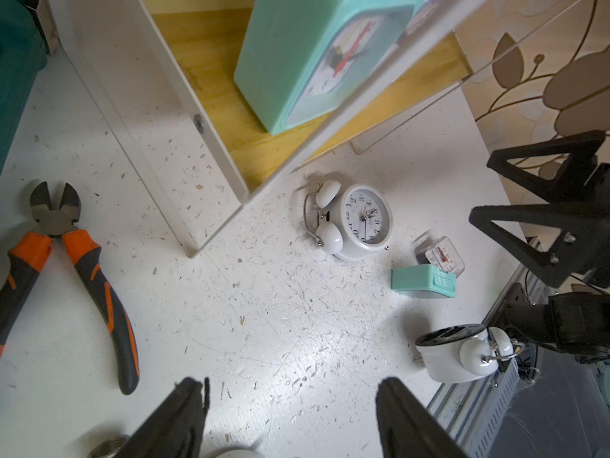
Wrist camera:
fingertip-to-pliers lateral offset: Left: 17.7 cm.
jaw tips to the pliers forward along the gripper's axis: 9.3 cm.
